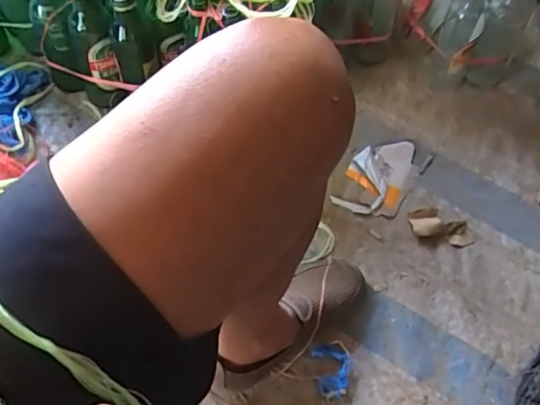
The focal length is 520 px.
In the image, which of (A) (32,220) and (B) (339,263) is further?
(B) (339,263)

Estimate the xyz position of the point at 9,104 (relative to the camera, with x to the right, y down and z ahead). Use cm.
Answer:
(-46.8, -17.6, 94.0)

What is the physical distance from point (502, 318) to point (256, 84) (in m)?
0.688

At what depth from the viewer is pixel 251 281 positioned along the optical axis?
37.9 centimetres

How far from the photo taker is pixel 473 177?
96.4cm

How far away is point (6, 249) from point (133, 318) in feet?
0.253

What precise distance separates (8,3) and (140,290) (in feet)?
2.923

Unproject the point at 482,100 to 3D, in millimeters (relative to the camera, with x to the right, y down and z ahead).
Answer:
(432, -206, 1062)

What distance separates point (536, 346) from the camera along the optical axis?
0.788 meters

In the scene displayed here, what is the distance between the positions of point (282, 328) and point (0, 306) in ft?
1.396

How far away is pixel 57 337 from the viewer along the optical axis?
275 mm

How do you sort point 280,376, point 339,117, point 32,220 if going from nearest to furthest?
point 32,220, point 339,117, point 280,376

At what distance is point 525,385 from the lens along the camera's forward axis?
748 millimetres

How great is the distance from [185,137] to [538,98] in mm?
1031

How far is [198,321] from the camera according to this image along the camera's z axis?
1.154ft

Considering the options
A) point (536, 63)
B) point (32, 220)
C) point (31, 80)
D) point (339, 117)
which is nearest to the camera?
point (32, 220)

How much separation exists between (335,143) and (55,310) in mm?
187

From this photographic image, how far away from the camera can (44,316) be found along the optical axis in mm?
271

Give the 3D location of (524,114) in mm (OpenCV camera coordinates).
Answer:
(517, -177, 1062)

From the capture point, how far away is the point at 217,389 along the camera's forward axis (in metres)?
0.716

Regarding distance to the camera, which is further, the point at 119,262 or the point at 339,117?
the point at 339,117

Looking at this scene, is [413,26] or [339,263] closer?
[339,263]

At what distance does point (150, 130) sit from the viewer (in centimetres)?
28.6
